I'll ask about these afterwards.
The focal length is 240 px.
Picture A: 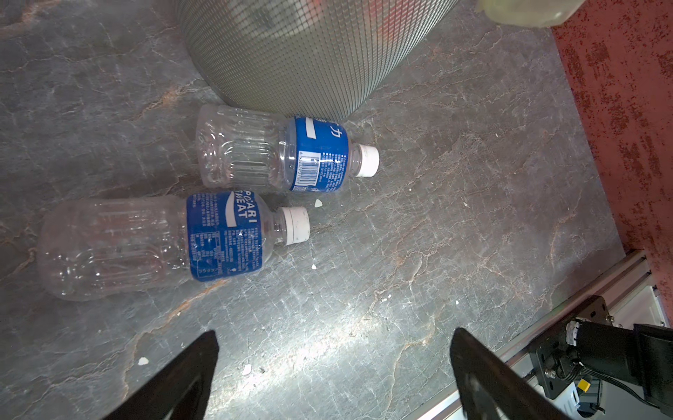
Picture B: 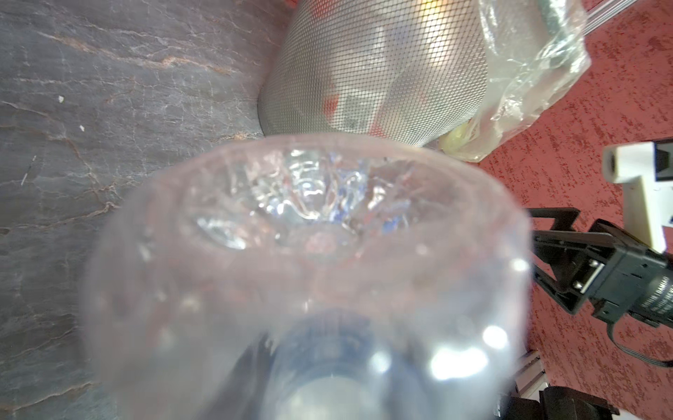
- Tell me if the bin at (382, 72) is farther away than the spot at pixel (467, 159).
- nope
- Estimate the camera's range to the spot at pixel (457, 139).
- In this image, the depth of the spot at pixel (457, 139) is roughly 0.256 m.
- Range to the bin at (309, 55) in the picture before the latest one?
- Seen from the camera, the bin at (309, 55) in the picture before the latest one lies at a depth of 0.156 m.
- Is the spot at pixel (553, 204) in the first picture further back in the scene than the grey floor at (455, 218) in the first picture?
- yep
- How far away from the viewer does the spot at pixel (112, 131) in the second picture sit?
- Looking through the camera, the spot at pixel (112, 131) in the second picture is about 0.226 m away.
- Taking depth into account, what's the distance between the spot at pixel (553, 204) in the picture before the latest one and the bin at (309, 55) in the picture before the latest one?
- The spot at pixel (553, 204) in the picture before the latest one and the bin at (309, 55) in the picture before the latest one are 0.479 m apart.
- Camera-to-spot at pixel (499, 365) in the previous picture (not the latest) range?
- The depth at the spot at pixel (499, 365) in the previous picture (not the latest) is 0.072 m.
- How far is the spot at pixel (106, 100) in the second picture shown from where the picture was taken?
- The spot at pixel (106, 100) in the second picture shown is at a depth of 0.232 m.
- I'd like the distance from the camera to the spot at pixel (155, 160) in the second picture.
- Relative to the camera, the spot at pixel (155, 160) in the second picture sits at a depth of 0.240 m.
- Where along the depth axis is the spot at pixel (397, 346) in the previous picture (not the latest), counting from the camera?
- Along the camera's viewing axis, the spot at pixel (397, 346) in the previous picture (not the latest) is 0.265 m out.
